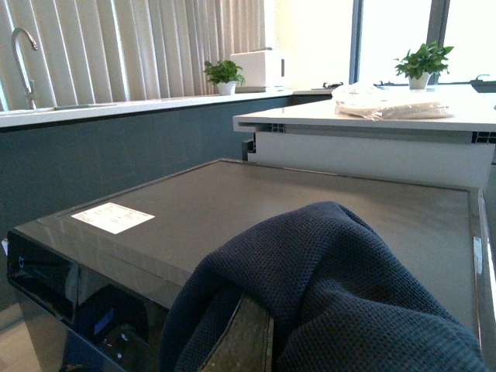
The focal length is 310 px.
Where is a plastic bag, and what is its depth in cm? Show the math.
Pixel: (369, 102)
Edge pixels: (334, 98), (452, 109)
Span in the image = √((452 - 334)² + (109 - 98)²) = 119 px
Actual span ≈ 27.4 cm
Depth = focal length · actual span / span in the image = 310 · 27.4 / 119 = 71.4 cm
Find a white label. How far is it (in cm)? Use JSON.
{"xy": [111, 217], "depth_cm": 48.4}
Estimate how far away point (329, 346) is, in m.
0.061
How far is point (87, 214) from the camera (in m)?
0.497
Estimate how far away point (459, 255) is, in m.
0.362
